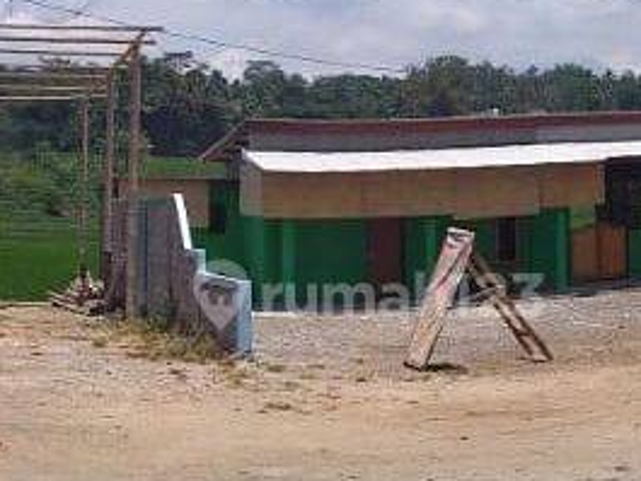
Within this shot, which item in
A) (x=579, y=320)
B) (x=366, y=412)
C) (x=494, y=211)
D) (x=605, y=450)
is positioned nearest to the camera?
(x=605, y=450)

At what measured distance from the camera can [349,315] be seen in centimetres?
3278

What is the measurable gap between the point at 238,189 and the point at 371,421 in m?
22.1

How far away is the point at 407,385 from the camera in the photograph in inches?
796

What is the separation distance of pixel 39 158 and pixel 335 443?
2268 inches

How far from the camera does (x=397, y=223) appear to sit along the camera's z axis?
1470 inches

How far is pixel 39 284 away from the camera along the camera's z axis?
39.8 m

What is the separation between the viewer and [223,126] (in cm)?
7994

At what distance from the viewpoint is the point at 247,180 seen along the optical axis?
120 feet

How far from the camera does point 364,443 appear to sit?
48.9 ft

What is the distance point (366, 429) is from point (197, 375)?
3563mm

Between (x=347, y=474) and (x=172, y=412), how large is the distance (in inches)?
141

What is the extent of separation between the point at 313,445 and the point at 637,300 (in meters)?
21.4

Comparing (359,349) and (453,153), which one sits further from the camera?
(453,153)

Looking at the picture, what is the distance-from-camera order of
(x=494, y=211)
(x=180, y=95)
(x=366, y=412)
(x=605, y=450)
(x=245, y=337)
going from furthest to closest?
(x=180, y=95), (x=494, y=211), (x=245, y=337), (x=366, y=412), (x=605, y=450)

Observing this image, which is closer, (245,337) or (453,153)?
(245,337)

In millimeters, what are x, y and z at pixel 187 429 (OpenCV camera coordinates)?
(-1099, 1560, 15173)

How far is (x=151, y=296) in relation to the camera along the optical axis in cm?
2538

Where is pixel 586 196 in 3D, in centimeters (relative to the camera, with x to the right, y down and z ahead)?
(553, -91, 3807)

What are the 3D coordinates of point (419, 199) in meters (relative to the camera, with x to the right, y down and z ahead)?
(1.94, -0.80, 35.97)

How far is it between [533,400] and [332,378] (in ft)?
9.25

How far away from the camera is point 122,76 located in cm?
2893

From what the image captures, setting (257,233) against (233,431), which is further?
(257,233)
